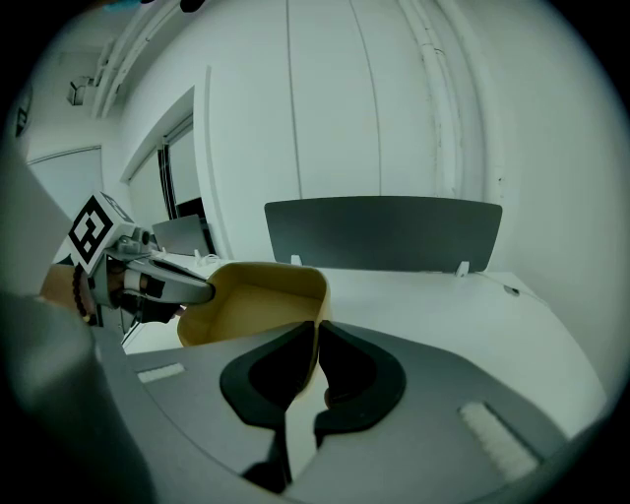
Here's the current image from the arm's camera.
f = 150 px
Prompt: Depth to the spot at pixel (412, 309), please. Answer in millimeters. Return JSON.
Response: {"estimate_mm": 323}

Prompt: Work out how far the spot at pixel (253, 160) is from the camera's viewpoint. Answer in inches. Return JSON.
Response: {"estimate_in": 22.0}

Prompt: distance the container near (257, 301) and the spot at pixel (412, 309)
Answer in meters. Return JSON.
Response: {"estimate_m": 0.363}

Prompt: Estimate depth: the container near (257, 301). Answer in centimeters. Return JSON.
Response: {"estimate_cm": 16.8}

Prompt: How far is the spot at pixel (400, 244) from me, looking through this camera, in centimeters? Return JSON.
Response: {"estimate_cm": 42.7}

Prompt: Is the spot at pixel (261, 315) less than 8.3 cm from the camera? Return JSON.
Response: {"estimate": false}

